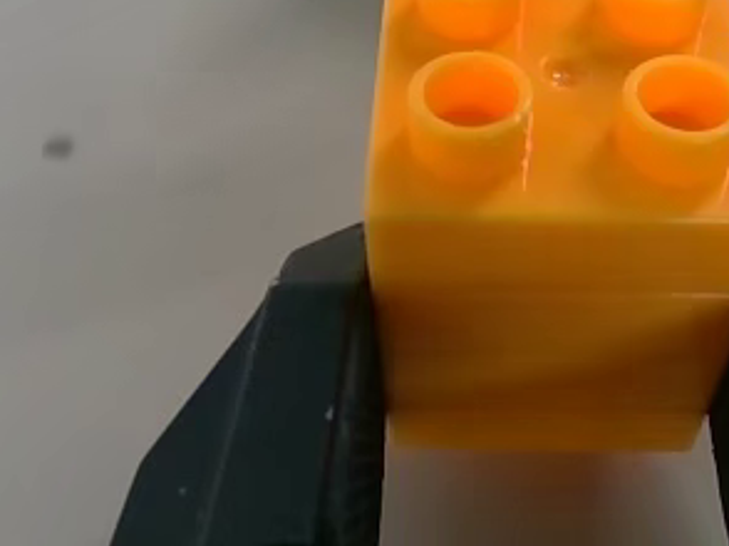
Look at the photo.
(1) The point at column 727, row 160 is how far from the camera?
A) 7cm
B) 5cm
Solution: A
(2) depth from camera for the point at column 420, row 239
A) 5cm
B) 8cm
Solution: B
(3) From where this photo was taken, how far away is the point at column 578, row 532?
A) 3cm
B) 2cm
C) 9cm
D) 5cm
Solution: C
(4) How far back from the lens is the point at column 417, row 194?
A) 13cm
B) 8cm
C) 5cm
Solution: B
